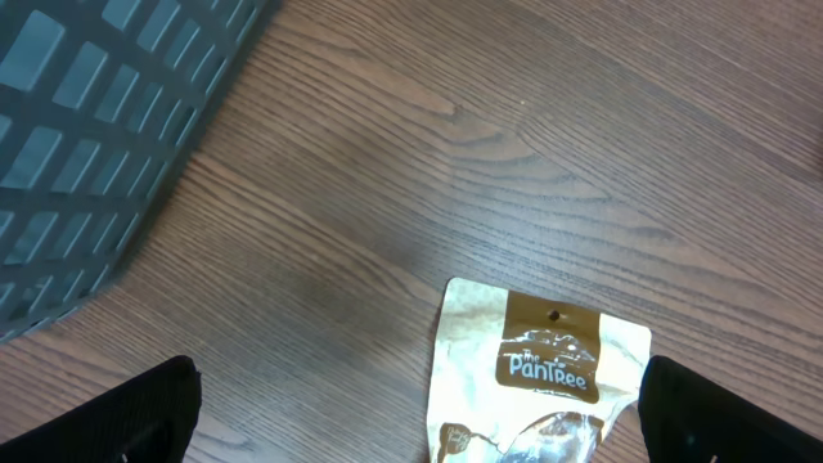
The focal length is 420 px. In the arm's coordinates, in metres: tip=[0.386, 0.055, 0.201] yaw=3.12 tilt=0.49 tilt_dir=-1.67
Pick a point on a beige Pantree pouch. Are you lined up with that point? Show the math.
Beige Pantree pouch: at (542, 360)
Going straight down, the gripper lands at: (398, 288)
Error right in the image: about 0.097 m
Error up in the image: about -0.047 m
Image right, in the arm's axes = (cos(yaw), sin(yaw)) = (cos(3.12), sin(3.12)) = (-1.000, 0.022)
Image up, in the arm's axes = (-sin(yaw), cos(yaw)) = (-0.022, -1.000)
Move = error right * image right + error up * image up = 0.097 * (-1.000, 0.022) + (-0.047) * (-0.022, -1.000) = (-0.096, 0.049) m
Target = tip + move = (0.386, 0.055) + (-0.096, 0.049) = (0.290, 0.104) m
Length of the move = sqrt((-0.096)^2 + 0.049^2) = 0.108 m
Lined up (within 0.02 m)? 0.108 >= 0.02, so no
